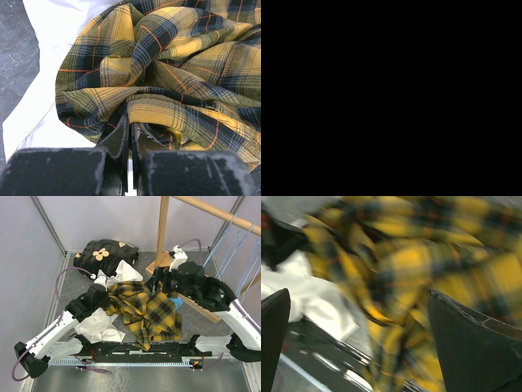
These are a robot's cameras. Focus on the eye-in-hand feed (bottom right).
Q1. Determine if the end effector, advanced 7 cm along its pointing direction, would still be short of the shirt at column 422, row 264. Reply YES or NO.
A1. YES.

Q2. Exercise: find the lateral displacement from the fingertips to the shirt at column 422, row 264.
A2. Right: 9.1 cm.

